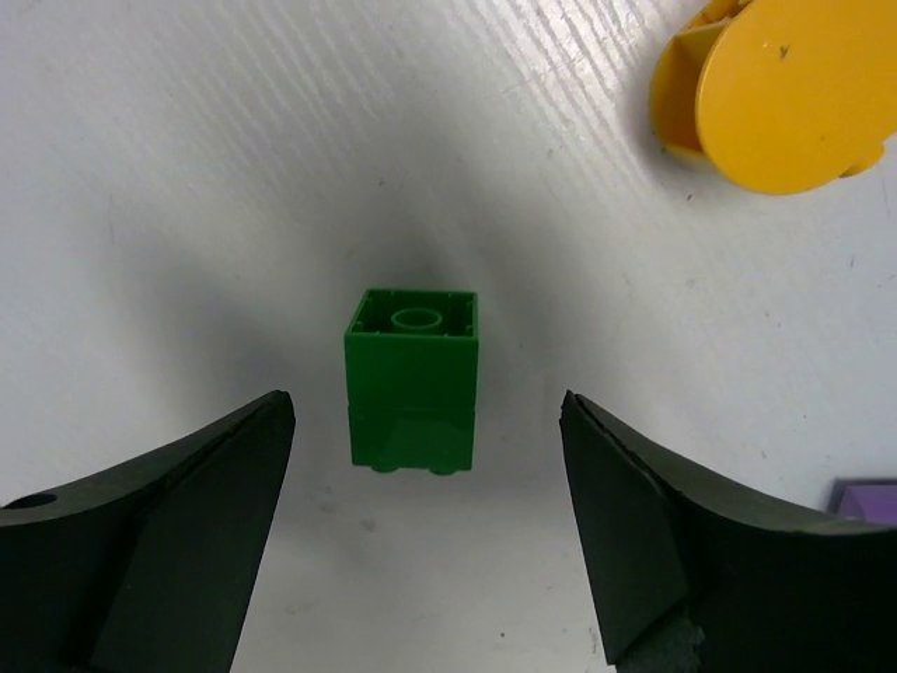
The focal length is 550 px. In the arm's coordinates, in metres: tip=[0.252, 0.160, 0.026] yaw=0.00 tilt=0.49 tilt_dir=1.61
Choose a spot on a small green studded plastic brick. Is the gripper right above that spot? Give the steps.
Small green studded plastic brick: pixel (412, 342)
Spot straight below the gripper: (425, 405)
Error right in the image ~ -0.002 m
Error up in the image ~ 0.024 m
Image right, in the arm's axes = (cos(yaw), sin(yaw)) = (cos(0.00), sin(0.00)) = (1.000, 0.000)
Image up, in the arm's axes = (-sin(yaw), cos(yaw)) = (0.000, 1.000)
Move = error right * image right + error up * image up = -0.002 * (1.000, 0.000) + 0.024 * (0.000, 1.000) = (-0.002, 0.024) m
Goal = tip + move = (0.252, 0.160) + (-0.002, 0.024) = (0.250, 0.184) m
Distance to move = sqrt((-0.002)**2 + 0.024**2) = 0.024 m
Lined up (within 0.02 m)? 0.024 >= 0.02, so no
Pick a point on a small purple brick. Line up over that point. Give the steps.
Small purple brick: pixel (871, 501)
Spot straight below the gripper: (425, 405)
Error right in the image ~ 0.138 m
Error up in the image ~ -0.036 m
Image right, in the arm's axes = (cos(yaw), sin(yaw)) = (cos(0.00), sin(0.00)) = (1.000, 0.000)
Image up, in the arm's axes = (-sin(yaw), cos(yaw)) = (0.000, 1.000)
Move = error right * image right + error up * image up = 0.138 * (1.000, 0.000) + (-0.036) * (0.000, 1.000) = (0.138, -0.036) m
Goal = tip + move = (0.252, 0.160) + (0.138, -0.036) = (0.390, 0.124) m
Distance to move = sqrt(0.138**2 + (-0.036)**2) = 0.143 m
Lined up before the move (within 0.02 m)? 0.143 >= 0.02, so no
